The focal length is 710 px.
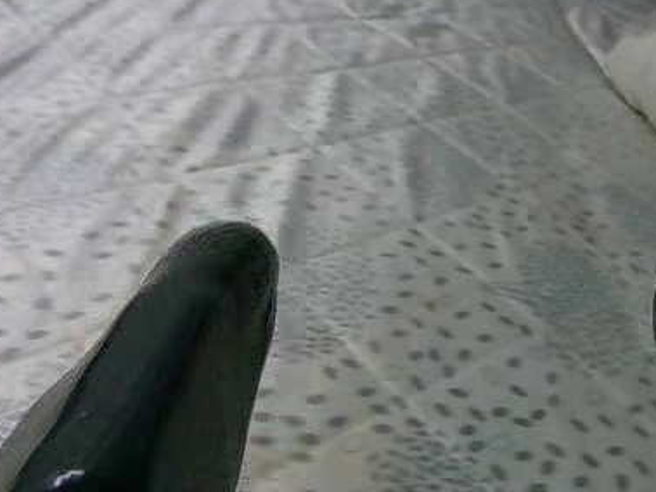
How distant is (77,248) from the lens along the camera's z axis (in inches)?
14.72

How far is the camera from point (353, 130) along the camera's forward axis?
516 mm

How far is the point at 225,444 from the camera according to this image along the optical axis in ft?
0.282

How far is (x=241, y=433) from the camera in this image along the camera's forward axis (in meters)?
0.094

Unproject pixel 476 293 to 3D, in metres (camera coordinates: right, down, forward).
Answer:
(0.082, 0.026, 0.385)

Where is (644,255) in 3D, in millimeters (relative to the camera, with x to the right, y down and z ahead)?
(208, 6, 445)

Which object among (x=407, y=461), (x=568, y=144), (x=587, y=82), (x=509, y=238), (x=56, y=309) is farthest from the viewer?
(x=587, y=82)

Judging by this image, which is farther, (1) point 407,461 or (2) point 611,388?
(2) point 611,388

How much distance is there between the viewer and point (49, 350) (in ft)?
1.050

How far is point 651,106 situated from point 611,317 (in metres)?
0.298

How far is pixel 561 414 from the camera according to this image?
323mm

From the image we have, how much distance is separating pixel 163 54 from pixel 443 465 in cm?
40.1

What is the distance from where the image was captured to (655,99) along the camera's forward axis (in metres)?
0.595

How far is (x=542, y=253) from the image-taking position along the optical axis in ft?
1.399

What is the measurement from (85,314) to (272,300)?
254mm

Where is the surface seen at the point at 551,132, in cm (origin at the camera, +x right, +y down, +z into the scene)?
(18.4, -9.4, 56.8)

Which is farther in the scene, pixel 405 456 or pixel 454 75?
pixel 454 75

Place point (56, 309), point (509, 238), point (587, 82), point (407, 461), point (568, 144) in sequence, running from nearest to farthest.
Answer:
point (407, 461) → point (56, 309) → point (509, 238) → point (568, 144) → point (587, 82)

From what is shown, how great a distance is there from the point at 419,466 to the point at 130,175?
243 mm

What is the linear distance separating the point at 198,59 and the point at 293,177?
174 mm

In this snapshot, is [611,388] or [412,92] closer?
[611,388]

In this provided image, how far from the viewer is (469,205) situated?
0.458 meters

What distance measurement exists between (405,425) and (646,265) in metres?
0.222
